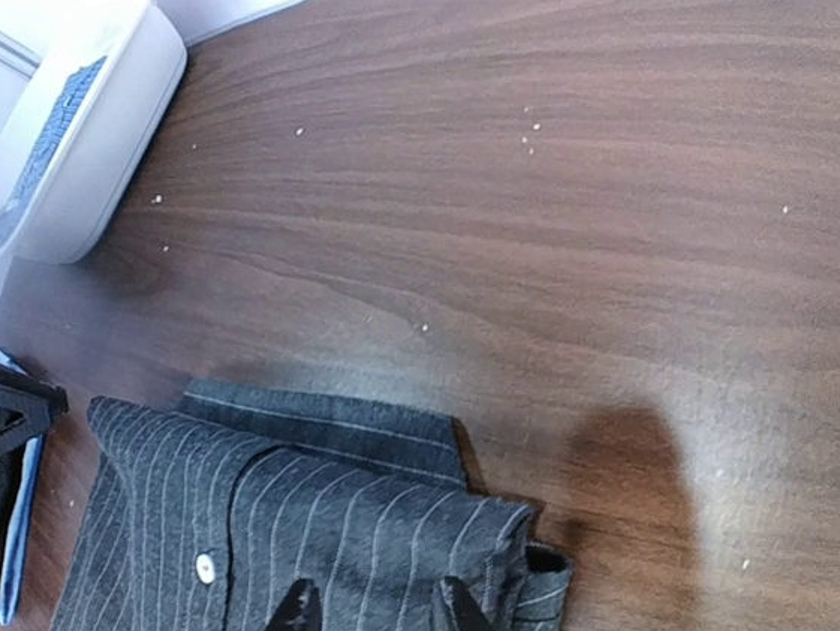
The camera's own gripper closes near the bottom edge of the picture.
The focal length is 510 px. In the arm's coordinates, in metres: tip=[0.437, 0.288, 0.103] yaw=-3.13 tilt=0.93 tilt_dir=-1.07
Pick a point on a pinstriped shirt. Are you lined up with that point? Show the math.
Pinstriped shirt: at (282, 487)
Where the gripper would land if it went straight down: (509, 562)
Offset right in the picture ≈ -0.067 m
Offset up in the picture ≈ 0.029 m
Picture right, in the arm's axes = (cos(yaw), sin(yaw)) = (cos(-3.13), sin(-3.13)) = (-1.000, -0.012)
Picture up, in the arm's axes = (-sin(yaw), cos(yaw)) = (0.012, -1.000)
Move = offset right × picture right + offset up × picture up = -0.067 × (-1.000, -0.012) + 0.029 × (0.012, -1.000) = (0.067, -0.028) m
New position = tip + move = (0.437, 0.288) + (0.067, -0.028) = (0.504, 0.260) m
Distance to move = √(0.067² + (-0.028)²) = 0.073 m
Lined up (within 0.02 m)? 0.073 ≥ 0.02, so no
